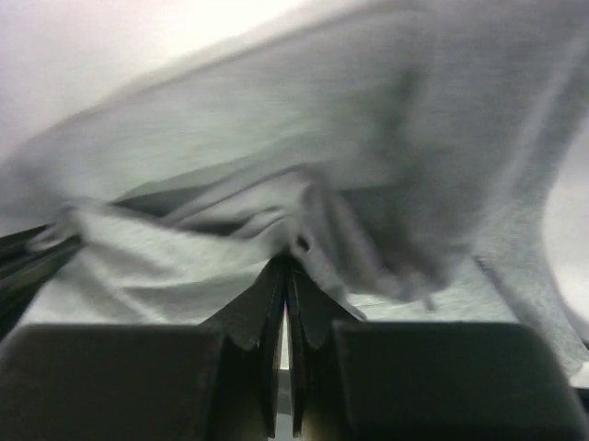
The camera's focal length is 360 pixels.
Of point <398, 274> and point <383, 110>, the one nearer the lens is point <383, 110>.
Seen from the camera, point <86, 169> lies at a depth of 152 millimetres.
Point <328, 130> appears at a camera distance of 117 millimetres.
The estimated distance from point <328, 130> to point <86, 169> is 105 millimetres.
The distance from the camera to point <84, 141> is 143 millimetres.
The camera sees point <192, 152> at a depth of 135 millimetres.
